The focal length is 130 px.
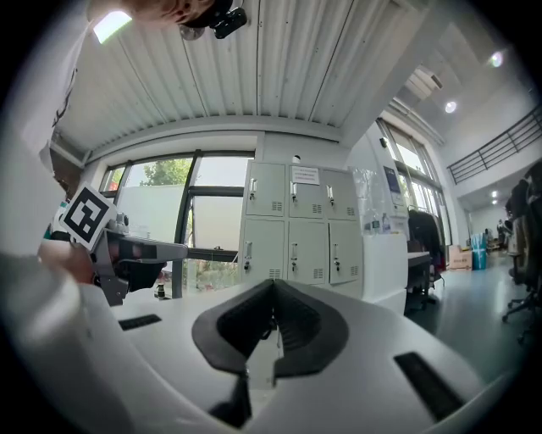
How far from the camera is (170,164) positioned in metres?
1.709

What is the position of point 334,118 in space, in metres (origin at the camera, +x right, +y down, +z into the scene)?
(0.858, -1.408, 1.451)

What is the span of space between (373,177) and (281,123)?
1.313 meters

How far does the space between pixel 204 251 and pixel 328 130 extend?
230.9 cm

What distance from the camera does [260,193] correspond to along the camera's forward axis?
88.4 cm

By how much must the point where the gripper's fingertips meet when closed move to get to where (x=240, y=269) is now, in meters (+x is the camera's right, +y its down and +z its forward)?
(-0.204, 0.272, 0.651)

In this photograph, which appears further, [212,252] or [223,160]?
[223,160]

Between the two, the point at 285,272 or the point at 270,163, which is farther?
the point at 270,163

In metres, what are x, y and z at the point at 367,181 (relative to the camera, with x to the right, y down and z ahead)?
(0.893, -0.336, 1.030)

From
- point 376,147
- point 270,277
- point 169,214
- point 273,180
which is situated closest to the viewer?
point 270,277

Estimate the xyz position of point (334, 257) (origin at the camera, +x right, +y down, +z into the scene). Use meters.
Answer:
(0.421, 0.274, 0.809)

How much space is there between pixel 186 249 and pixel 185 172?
2.082 metres

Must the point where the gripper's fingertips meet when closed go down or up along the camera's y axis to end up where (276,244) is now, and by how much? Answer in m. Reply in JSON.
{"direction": "down", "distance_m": 0.122}

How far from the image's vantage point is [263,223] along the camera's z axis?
2.742 ft

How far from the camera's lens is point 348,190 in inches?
37.51

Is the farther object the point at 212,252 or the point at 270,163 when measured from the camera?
the point at 212,252

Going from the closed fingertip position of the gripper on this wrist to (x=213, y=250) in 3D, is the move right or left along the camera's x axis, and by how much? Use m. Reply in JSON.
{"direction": "left", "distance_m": 0.711}

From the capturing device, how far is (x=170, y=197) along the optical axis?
1.584 metres

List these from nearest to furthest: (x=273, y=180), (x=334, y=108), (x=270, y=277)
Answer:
(x=270, y=277)
(x=273, y=180)
(x=334, y=108)

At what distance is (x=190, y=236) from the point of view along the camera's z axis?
1555 mm

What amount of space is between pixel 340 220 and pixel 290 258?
466 mm

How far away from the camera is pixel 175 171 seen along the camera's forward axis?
1689 mm

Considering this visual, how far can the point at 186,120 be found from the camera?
139.8cm

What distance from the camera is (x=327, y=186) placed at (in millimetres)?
941

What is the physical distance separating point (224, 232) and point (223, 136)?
1306 mm

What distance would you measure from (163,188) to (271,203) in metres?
1.896

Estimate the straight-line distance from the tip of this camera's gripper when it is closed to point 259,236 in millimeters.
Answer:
715
